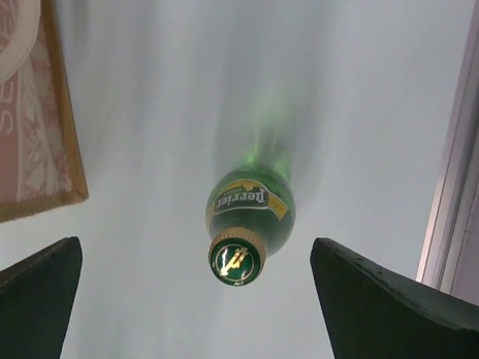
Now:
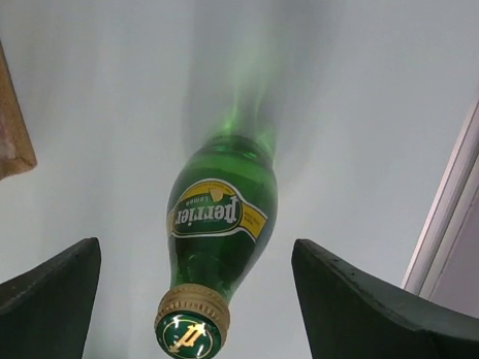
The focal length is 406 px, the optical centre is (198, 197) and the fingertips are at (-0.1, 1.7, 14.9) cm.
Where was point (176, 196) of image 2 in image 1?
[214, 195]
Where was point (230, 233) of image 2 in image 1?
[261, 208]
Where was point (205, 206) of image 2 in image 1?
[240, 193]
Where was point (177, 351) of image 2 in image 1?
[226, 274]
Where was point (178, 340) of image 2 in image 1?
[227, 264]
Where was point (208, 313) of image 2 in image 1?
[250, 240]
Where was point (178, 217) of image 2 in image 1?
[218, 203]
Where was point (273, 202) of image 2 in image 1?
[291, 203]
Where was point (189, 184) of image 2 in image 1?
[224, 184]
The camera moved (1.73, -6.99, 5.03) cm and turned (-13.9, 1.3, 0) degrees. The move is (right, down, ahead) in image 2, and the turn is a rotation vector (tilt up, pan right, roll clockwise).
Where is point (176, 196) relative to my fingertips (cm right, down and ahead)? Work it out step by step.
Match in image 1: (214, 195)
Lens distortion: small
With the camera's turn undone = (214, 195) rotated by (13.9, -1.3, 0) degrees = (205, 94)
Parallax in y = 94 − 196 = -102 px
Pixels from centre = 94 − 197 = -103 px
Depth = (focal length × move down − pixels from centre × move ahead) / parallax = (406 × (-6.99) − (-103) × 5.03) / (-102) = (-2837.94 − (-518.09)) / (-102) = -2319.85 / (-102) = 22.7 cm
Right of the camera = (x − centre x) × depth / focal length = (176 − 198) × 22.7 / 406 = -1.2 cm
Down from the camera = (y − centre y) × depth / focal length = (196 − 197) × 22.7 / 406 = -0.1 cm
Offset = (right, down, depth) − fingertips = (-1.2, -0.1, 22.7) − (-0.1, 1.7, 14.9) = (-1.1, -1.8, 7.8) cm
Between the fingers? no
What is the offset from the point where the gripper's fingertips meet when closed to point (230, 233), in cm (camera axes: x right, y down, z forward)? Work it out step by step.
Match in image 1: (261, 208)
Lens distortion: small
With the camera's turn undone = (261, 208) rotated by (13.9, -1.3, 0) degrees = (253, 108)
Parallax in y = 108 − 233 = -125 px
Pixels from centre = 108 − 197 = -89 px
Depth = (focal length × move down − pixels from centre × move ahead) / parallax = (406 × (-6.99) − (-89) × 5.03) / (-125) = (-2837.94 − (-447.67)) / (-125) = -2390.27 / (-125) = 19.1 cm
Right of the camera = (x − centre x) × depth / focal length = (230 − 198) × 19.1 / 406 = 1.5 cm
Down from the camera = (y − centre y) × depth / focal length = (233 − 197) × 19.1 / 406 = 1.7 cm
Offset = (right, down, depth) − fingertips = (1.5, 1.7, 19.1) − (-0.1, 1.7, 14.9) = (1.6, 0.0, 4.2) cm
Between the fingers? no
